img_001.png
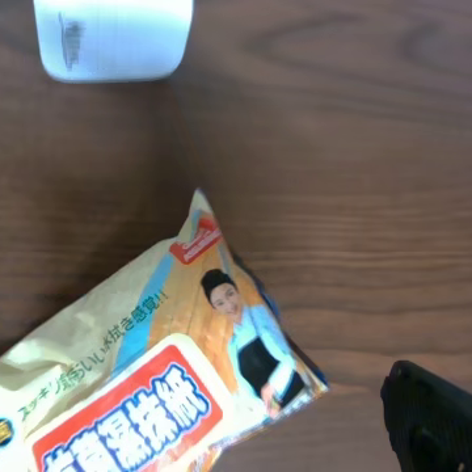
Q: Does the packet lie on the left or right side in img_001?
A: Left.
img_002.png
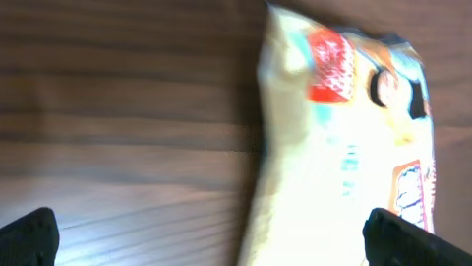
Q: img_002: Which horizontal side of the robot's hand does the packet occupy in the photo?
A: Right.
